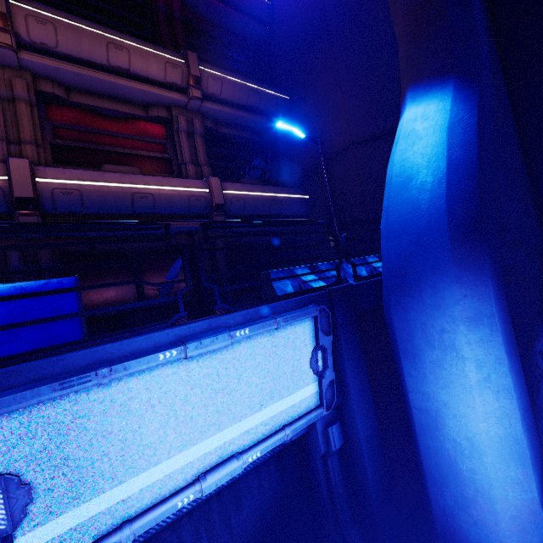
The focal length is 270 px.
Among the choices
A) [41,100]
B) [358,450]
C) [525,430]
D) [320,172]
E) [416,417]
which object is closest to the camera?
[525,430]

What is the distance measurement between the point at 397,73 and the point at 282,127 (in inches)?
185

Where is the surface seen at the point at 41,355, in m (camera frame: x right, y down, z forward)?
(-2.09, 0.77, 2.47)

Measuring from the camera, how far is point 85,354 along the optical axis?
250 cm

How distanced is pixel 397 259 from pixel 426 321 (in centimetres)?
104

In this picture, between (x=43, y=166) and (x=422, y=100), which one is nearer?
(x=422, y=100)

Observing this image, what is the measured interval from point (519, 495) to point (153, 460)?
439 cm

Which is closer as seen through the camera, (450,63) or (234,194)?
(450,63)

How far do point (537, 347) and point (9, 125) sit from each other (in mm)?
13636

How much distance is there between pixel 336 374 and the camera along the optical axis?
182 inches

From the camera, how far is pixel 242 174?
11.9 metres

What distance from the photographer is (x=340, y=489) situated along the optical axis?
460cm

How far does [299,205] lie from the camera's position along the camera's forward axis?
11.9 metres

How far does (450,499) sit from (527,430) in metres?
1.46

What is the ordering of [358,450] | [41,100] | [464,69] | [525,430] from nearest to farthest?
[525,430], [358,450], [464,69], [41,100]

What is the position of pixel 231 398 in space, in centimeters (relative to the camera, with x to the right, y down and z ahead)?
(-45, 143, 306)

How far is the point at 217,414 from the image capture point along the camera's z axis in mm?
2965

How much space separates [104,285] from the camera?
2873 millimetres

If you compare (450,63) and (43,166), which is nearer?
(450,63)

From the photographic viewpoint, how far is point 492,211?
158 inches

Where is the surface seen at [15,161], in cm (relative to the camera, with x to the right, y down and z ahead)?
(-601, -258, 638)

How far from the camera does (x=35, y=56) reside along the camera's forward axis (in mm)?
7277

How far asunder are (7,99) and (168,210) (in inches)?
191
